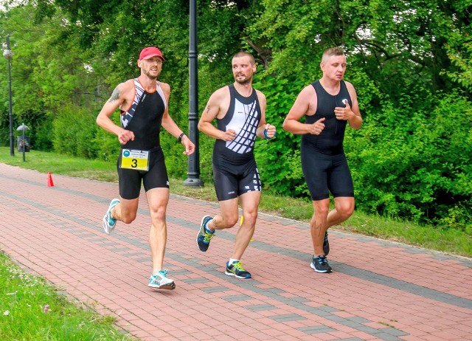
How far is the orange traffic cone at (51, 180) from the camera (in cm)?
1785.9
